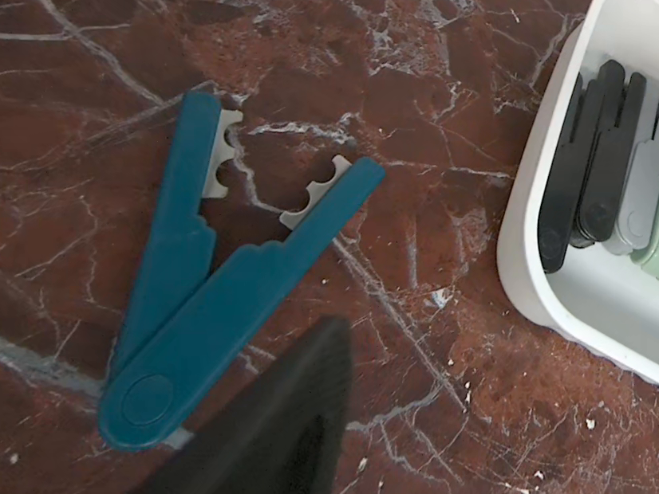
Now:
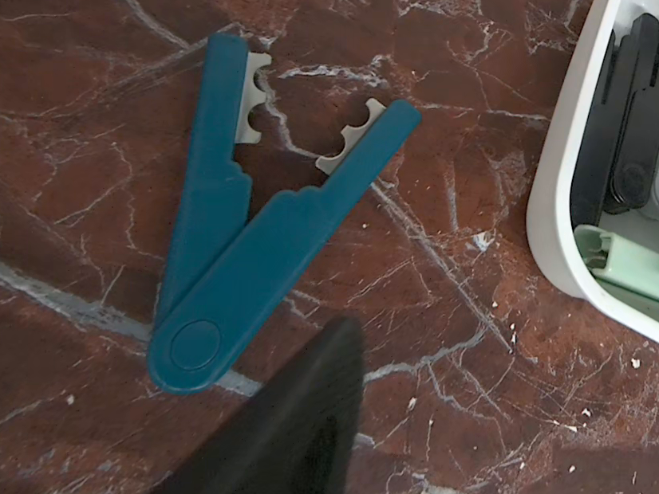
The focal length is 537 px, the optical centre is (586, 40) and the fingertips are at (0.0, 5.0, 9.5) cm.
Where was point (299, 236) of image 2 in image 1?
[260, 290]
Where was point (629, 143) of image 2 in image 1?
[594, 180]
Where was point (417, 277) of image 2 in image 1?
[374, 334]
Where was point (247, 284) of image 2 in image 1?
[204, 338]
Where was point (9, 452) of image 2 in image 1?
out of view
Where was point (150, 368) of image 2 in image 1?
[99, 424]
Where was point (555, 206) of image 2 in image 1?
[524, 238]
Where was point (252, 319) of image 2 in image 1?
[206, 375]
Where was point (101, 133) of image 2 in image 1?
[70, 186]
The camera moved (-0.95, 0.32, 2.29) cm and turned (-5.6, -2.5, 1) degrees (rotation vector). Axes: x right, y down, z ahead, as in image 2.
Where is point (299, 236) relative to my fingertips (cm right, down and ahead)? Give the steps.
Same point in image 1: (260, 290)
Lens distortion: small
Without the rotation = (260, 290) rotated by (5.6, 2.5, -1) degrees = (307, 229)
Disparity in x = 307 − 299 = 8 px, too small to triangulate
Depth ≈ 23.9 cm
Right of the camera ≈ -12.8 cm
Down from the camera ≈ 8.2 cm
From the fingertips = (right, down, depth) − fingertips = (-12.8, 8.2, 23.9) − (0.0, 5.0, 9.5) = (-12.8, 3.2, 14.4) cm
Between the fingers? no
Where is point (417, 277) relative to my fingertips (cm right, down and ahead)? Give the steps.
Same point in image 1: (374, 334)
Lens distortion: small
Without the rotation = (374, 334) rotated by (5.6, 2.5, -1) degrees = (414, 268)
Disparity in y = 268 − 277 = -9 px, too small to triangulate
Depth ≈ 28.4 cm
Right of the camera ≈ -8.9 cm
Down from the camera ≈ 11.7 cm
From the fingertips = (right, down, depth) − fingertips = (-8.9, 11.7, 28.4) − (0.0, 5.0, 9.5) = (-8.9, 6.7, 18.9) cm
Between the fingers? no
